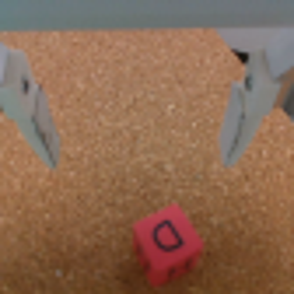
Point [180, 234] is 3.5cm above the work surface.
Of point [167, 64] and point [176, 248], point [176, 248] is higher.
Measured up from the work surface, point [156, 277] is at 2.1cm.
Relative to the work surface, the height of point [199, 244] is 3.6cm.
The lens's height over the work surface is 25.7cm.
